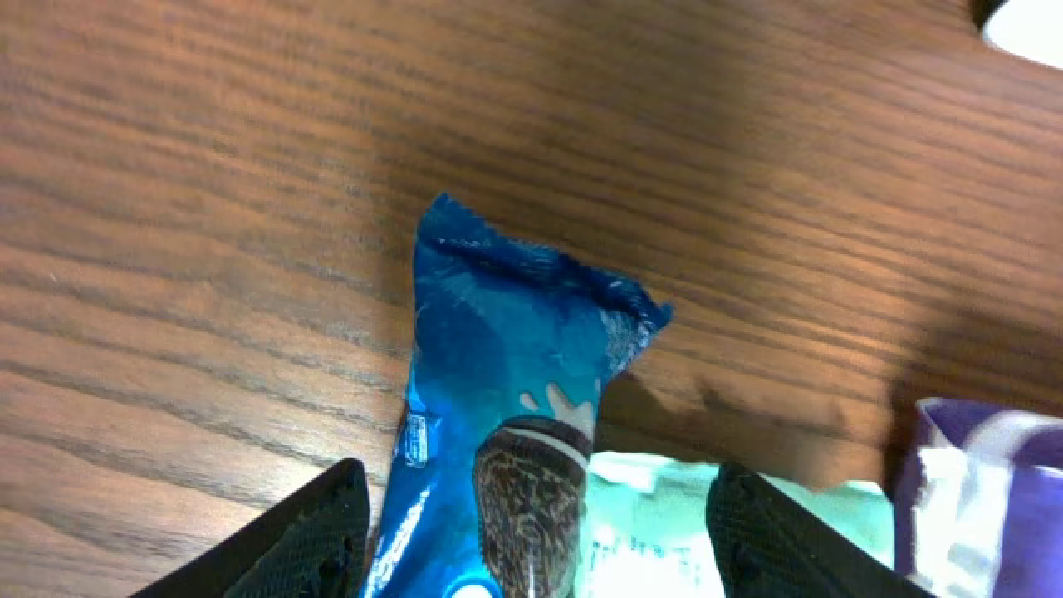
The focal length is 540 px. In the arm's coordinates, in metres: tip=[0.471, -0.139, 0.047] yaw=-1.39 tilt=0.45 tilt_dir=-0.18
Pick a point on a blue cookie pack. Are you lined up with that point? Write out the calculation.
Blue cookie pack: pixel (537, 324)
Going straight down, the gripper lands at: (522, 471)
Error right in the picture ≈ 0.003 m
Error up in the picture ≈ 0.028 m
Picture right, in the arm's axes = (cos(yaw), sin(yaw)) = (cos(-1.39), sin(-1.39)) = (0.180, -0.984)
Picture up, in the arm's axes = (-sin(yaw), cos(yaw)) = (0.984, 0.180)
Move = error right * picture right + error up * picture up = 0.003 * (0.180, -0.984) + 0.028 * (0.984, 0.180) = (0.028, 0.002) m
New position = tip + move = (0.471, -0.139) + (0.028, 0.002) = (0.499, -0.137) m
Distance to move = sqrt(0.028^2 + 0.002^2) = 0.028 m
Lined up (within 0.02 m)? 0.028 >= 0.02, so no
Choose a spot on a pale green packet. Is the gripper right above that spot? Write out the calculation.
Pale green packet: pixel (643, 534)
Going straight down, the gripper lands at: (522, 471)
Error right in the picture ≈ 0.027 m
Error up in the picture ≈ -0.017 m
Picture right, in the arm's axes = (cos(yaw), sin(yaw)) = (cos(-1.39), sin(-1.39)) = (0.180, -0.984)
Picture up, in the arm's axes = (-sin(yaw), cos(yaw)) = (0.984, 0.180)
Move = error right * picture right + error up * picture up = 0.027 * (0.180, -0.984) + (-0.017) * (0.984, 0.180) = (-0.012, -0.030) m
New position = tip + move = (0.471, -0.139) + (-0.012, -0.030) = (0.459, -0.169) m
Distance to move = sqrt((-0.012)^2 + (-0.030)^2) = 0.032 m
Lined up (within 0.02 m)? 0.032 >= 0.02, so no
